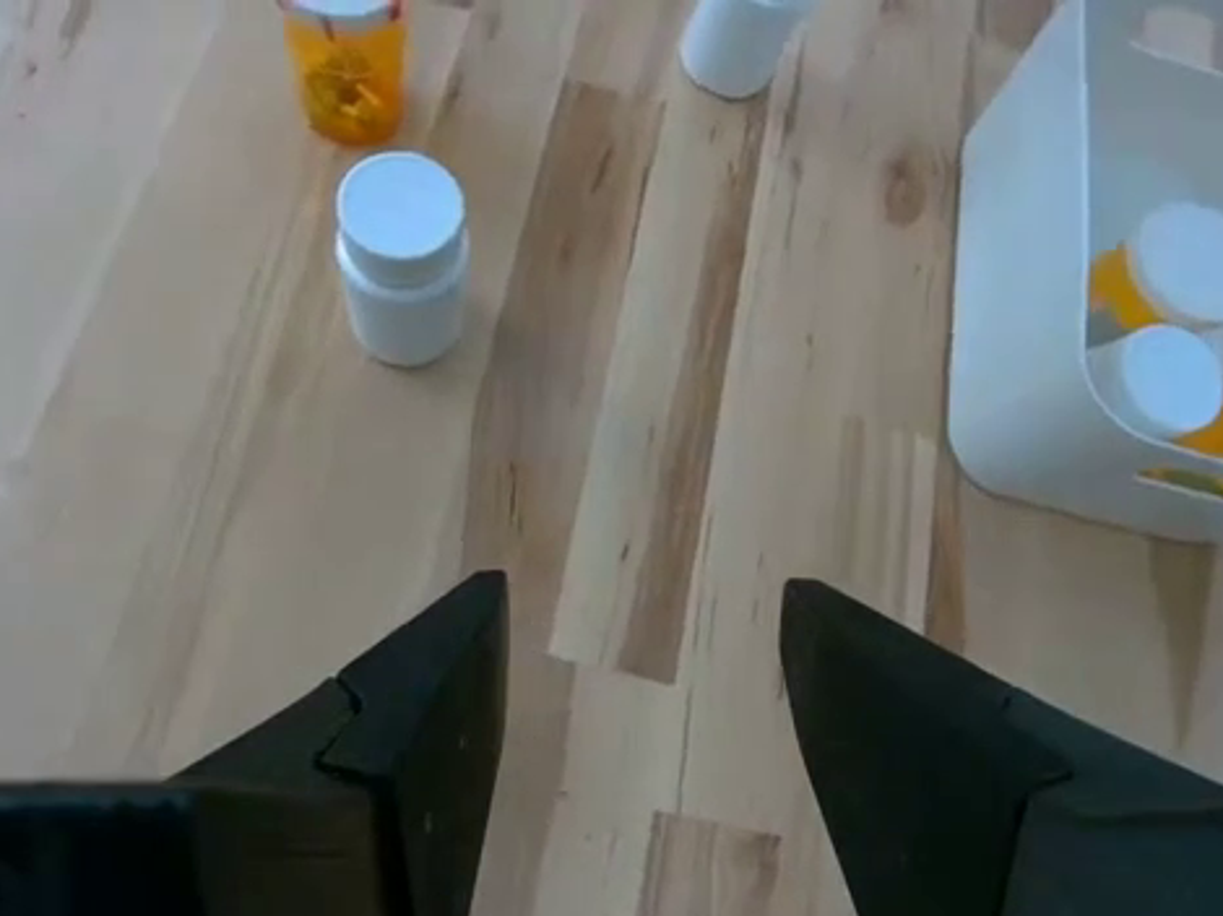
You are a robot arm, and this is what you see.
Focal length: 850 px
What would you say the width of the small white bottle at (404, 245) is?
3.8 centimetres.
Who is nearer to the camera, the orange bottle at (347, 105) or the small white bottle at (404, 245)?
The small white bottle.
